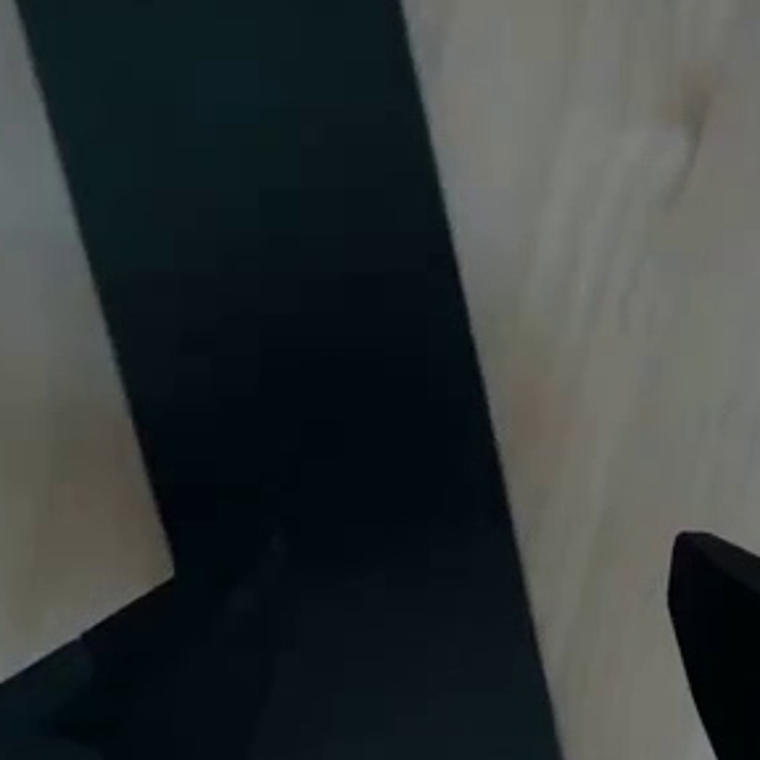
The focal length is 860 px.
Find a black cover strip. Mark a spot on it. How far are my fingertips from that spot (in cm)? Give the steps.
Where the fingertips would meet: at (471, 558), depth ≈ 10.9 cm
Black cover strip: at (217, 43), depth ≈ 12.3 cm
Forward = object depth − fingertip depth = 12.3 − 10.9 = 1.4 cm
Right of the fingertips ≈ -3.5 cm
Down from the fingertips ≈ -7.1 cm
Straight-line distance = √(forward² + right² + down²) = √(1.4² + (-3.5)² + (-7.1)²) = 8.0 cm
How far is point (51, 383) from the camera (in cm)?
12.8
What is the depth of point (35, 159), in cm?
12.3
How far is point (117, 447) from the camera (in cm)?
13.1
